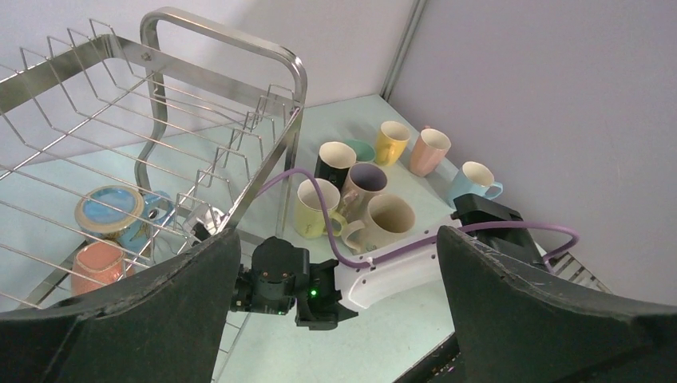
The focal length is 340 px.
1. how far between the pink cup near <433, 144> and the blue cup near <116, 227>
71.7 centimetres
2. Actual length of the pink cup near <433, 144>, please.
12.7 centimetres
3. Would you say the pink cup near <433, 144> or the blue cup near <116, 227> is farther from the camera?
the pink cup
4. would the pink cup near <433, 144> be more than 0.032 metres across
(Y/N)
Y
